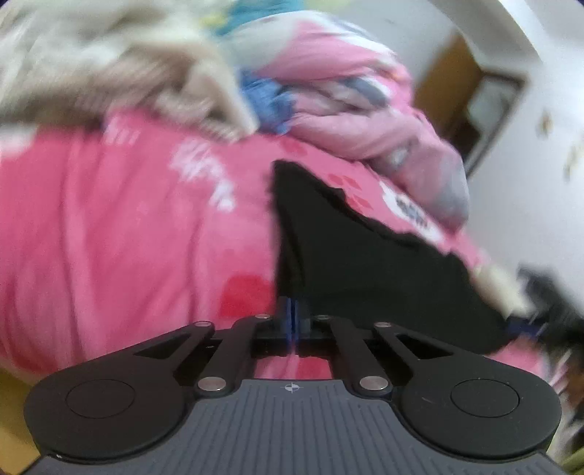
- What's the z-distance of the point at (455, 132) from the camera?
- 259.5 centimeters
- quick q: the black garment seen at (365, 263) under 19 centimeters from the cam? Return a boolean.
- false
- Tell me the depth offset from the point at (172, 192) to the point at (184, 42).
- 8.0 centimeters
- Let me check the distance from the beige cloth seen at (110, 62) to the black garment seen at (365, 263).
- 42.6 centimeters
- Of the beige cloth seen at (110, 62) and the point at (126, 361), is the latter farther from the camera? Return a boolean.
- false
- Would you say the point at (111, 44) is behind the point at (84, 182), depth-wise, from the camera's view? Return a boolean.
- true
